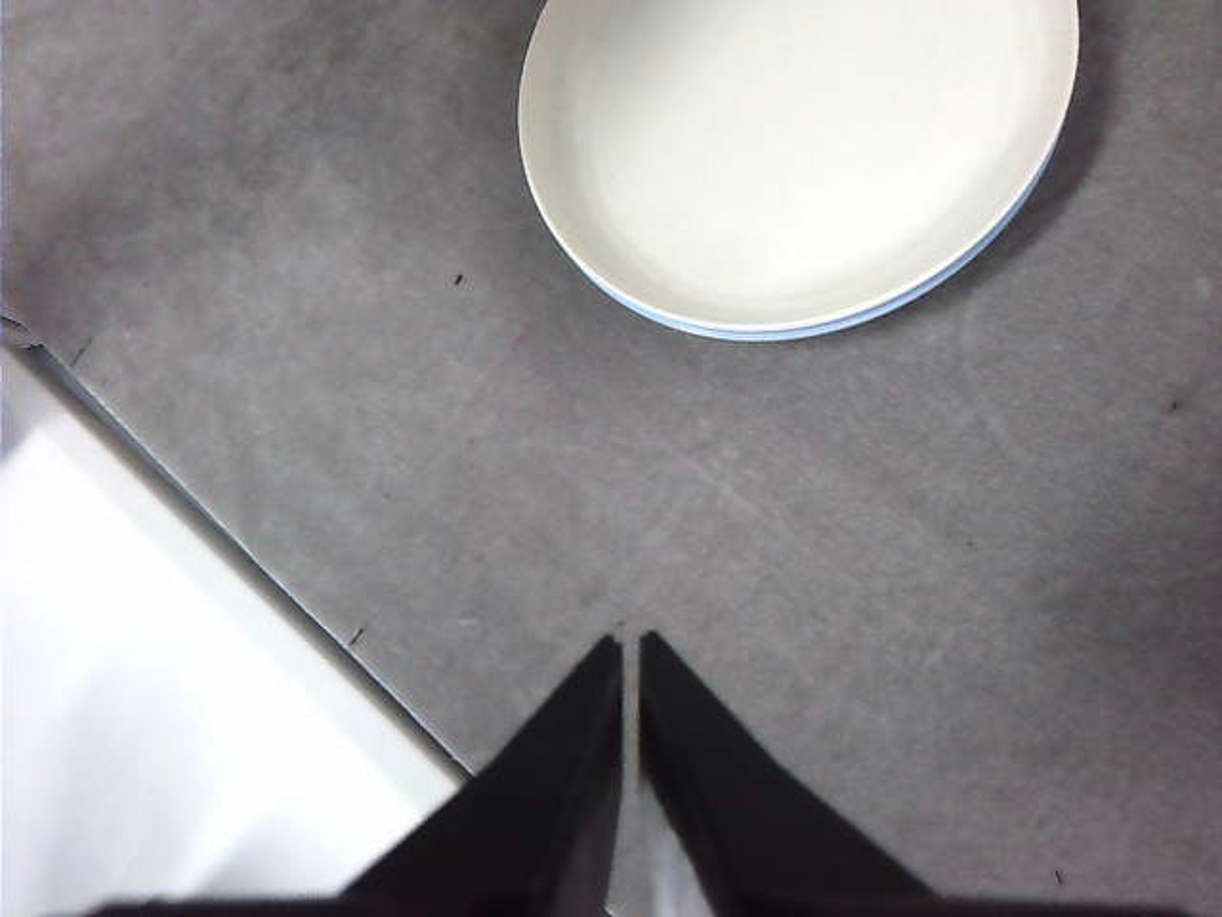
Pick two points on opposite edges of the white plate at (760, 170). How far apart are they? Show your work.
True size ≈ 18.7 cm
Edge pixels: (526, 170), (1041, 170)
Size in the image = 1041 - 526 = 515 px
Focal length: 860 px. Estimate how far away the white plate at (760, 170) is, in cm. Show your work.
Depth = focal length × true size / size in the image = 860 × 18.7 / 515 = 31.2 cm
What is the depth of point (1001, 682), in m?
0.28
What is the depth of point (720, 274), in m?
0.33
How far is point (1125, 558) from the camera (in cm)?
27.8
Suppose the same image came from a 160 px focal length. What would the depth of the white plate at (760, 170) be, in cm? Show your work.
Depth = focal length × true size / size in the image = 160 × 18.7 / 515 = 5.8 cm
